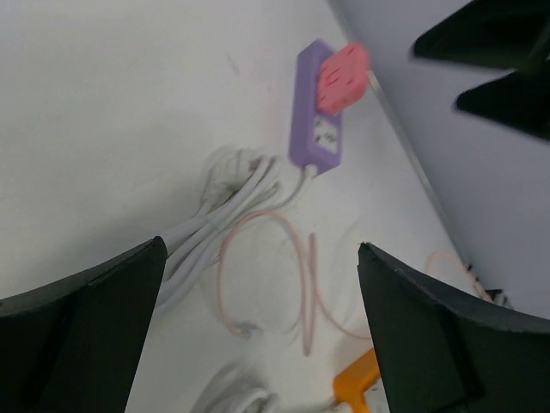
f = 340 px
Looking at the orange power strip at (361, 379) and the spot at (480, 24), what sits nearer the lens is the spot at (480, 24).
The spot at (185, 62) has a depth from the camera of 29.6 cm.
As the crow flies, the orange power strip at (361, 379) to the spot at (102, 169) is 28.3 cm.
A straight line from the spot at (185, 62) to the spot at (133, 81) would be 5.5 cm long.
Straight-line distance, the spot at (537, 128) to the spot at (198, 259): 26.7 cm.
